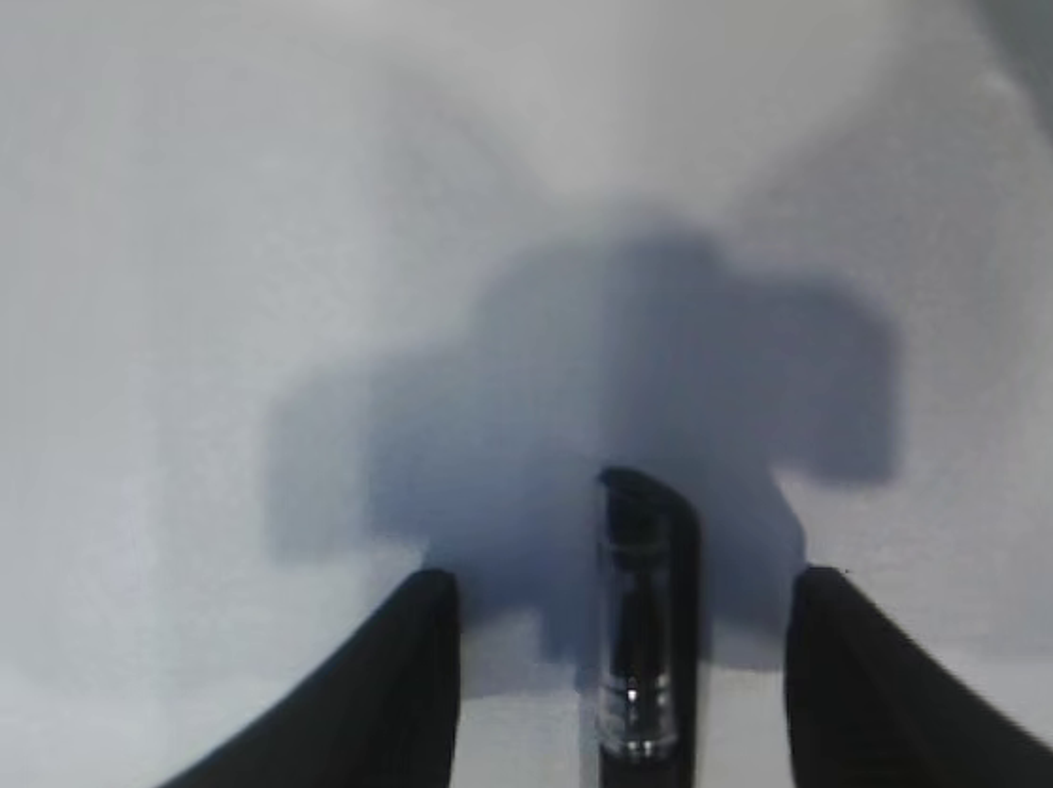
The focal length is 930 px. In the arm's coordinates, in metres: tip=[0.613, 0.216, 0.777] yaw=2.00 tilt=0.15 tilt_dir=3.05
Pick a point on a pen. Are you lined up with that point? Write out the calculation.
Pen: at (648, 530)
Going straight down, the gripper lands at: (622, 636)
Gap right in the picture ≈ 0.003 m
Gap up in the picture ≈ 0.015 m
Picture right, in the arm's axes = (cos(yaw), sin(yaw)) = (cos(2.00), sin(2.00)) = (-0.416, 0.909)
Picture up, in the arm's axes = (-sin(yaw), cos(yaw)) = (-0.909, -0.416)
Move = gap right · picture right + gap up · picture up = 0.003 · (-0.416, 0.909) + 0.015 · (-0.909, -0.416) = (-0.015, -0.004) m
Goal = tip + move = (0.613, 0.216) + (-0.015, -0.004) = (0.598, 0.212) m
Length of the move = √((-0.015)² + (-0.004)²) = 0.016 m
Lined up (within 0.02 m)? 0.016 < 0.02, so yes
